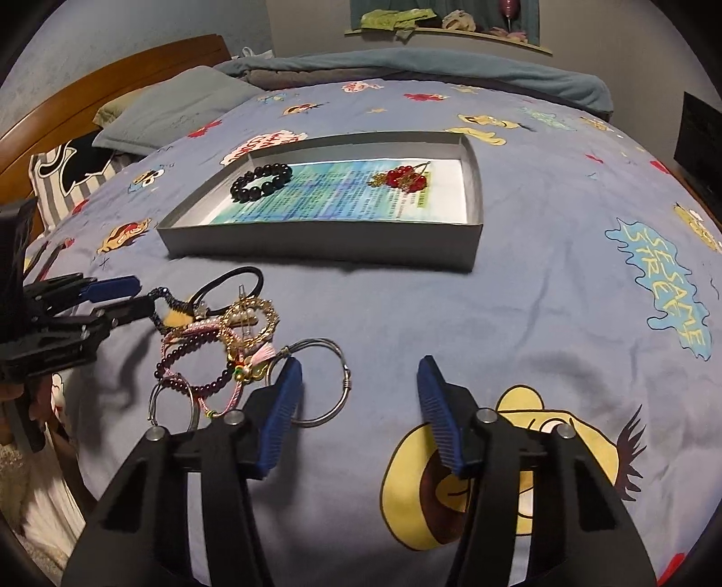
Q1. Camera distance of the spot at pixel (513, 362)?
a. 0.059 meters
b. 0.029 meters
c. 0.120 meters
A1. c

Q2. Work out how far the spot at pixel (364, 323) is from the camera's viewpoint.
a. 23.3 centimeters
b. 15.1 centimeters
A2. b

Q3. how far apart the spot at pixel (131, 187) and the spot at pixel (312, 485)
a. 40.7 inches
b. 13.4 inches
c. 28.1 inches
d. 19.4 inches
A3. c

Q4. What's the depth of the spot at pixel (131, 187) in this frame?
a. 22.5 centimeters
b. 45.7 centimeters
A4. b

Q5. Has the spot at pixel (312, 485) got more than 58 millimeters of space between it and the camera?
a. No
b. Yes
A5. b

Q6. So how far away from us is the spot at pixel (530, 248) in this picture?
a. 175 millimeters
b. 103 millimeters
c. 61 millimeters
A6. a

